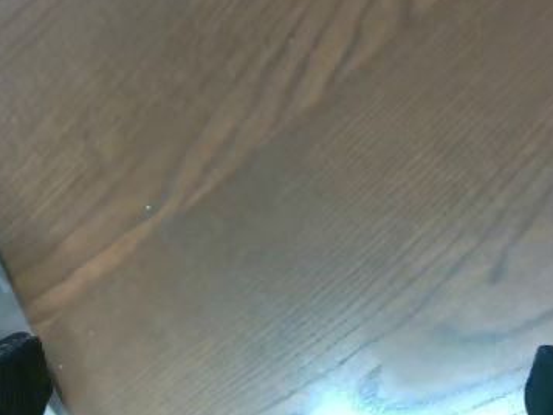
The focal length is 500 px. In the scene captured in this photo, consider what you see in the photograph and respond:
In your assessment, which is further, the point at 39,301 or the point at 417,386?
the point at 39,301

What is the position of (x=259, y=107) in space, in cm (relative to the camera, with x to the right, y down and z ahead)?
(-1.2, -7.4, 37.2)

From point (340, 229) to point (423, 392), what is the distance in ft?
0.431

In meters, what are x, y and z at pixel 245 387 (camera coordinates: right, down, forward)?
(-0.024, 0.140, 0.391)

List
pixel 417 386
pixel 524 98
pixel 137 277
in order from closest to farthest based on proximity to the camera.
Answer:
pixel 524 98 < pixel 417 386 < pixel 137 277

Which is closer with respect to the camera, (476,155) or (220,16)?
(476,155)

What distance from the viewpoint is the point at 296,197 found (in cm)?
37.2

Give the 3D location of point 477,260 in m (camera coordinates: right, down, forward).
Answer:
(0.140, 0.037, 0.348)

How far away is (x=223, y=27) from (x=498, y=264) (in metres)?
0.261

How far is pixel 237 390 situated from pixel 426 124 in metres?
0.245

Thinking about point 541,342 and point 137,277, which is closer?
point 541,342

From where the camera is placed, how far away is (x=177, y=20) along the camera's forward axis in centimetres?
38.1

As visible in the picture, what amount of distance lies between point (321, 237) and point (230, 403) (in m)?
0.150

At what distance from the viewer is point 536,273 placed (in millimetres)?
340

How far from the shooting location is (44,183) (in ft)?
1.362

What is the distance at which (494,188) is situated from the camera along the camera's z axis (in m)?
0.342

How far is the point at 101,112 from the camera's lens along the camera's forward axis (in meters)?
0.400

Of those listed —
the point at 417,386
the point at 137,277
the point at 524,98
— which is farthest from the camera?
the point at 137,277

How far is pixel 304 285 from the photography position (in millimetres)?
375

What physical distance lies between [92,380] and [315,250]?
0.219 metres

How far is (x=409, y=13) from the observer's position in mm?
345

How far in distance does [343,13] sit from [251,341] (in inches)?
9.93

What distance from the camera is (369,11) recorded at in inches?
13.81
